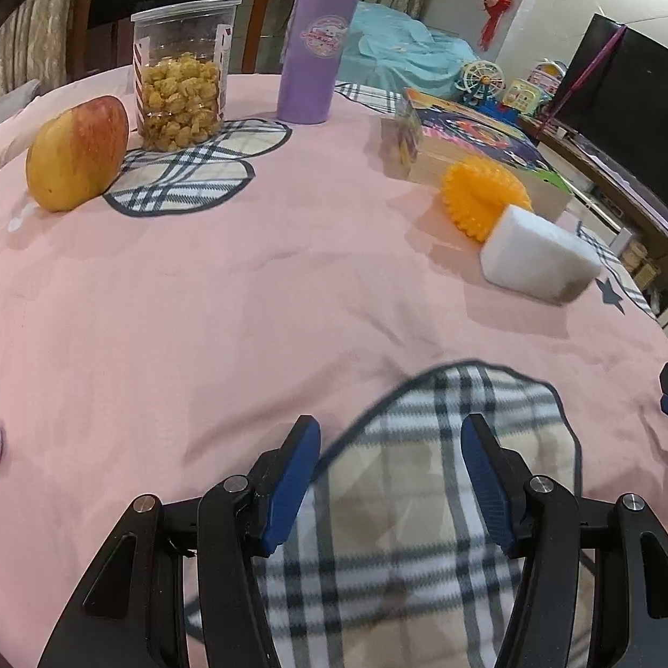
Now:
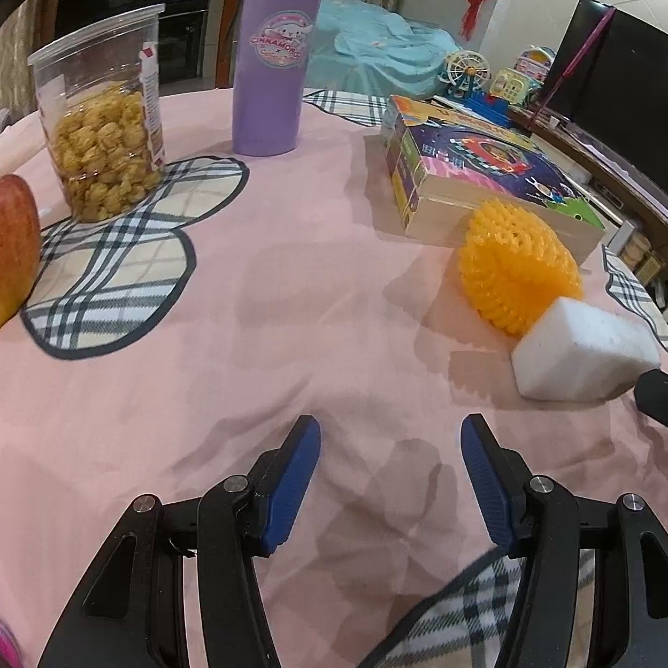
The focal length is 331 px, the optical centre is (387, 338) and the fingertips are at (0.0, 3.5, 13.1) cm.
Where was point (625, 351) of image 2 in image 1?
[564, 244]
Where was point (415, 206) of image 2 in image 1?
[415, 159]
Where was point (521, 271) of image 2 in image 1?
[484, 192]
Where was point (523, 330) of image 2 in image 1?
[487, 237]
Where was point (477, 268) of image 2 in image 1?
[451, 185]
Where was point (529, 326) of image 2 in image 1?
[490, 232]
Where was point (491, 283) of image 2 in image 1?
[463, 199]
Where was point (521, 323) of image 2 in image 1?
[486, 233]
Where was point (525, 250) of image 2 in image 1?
[485, 176]
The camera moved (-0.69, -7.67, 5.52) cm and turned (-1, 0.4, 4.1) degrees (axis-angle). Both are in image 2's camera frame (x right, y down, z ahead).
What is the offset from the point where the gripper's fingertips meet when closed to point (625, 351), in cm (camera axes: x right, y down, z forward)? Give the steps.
Match in image 1: (564, 244)
Lens distortion: too large to triangulate
Depth ≈ 12.7 cm
Right of the camera ≈ 11.3 cm
Down from the camera ≈ 0.6 cm
From the fingertips = (right, down, depth) − fingertips = (11.3, 0.6, 12.7) − (0.0, 3.5, 13.1) = (11.3, -2.9, -0.4) cm
Is that point where the fingertips would close? no
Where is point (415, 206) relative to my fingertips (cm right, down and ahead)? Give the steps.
Match in image 1: (415, 159)
Lens distortion: too large to triangulate
Depth ≈ 19.7 cm
Right of the camera ≈ 1.8 cm
Down from the camera ≈ -8.3 cm
From the fingertips = (right, down, depth) − fingertips = (1.8, -8.3, 19.7) − (0.0, 3.5, 13.1) = (1.8, -11.8, 6.6) cm
Is that point where the fingertips would close? no
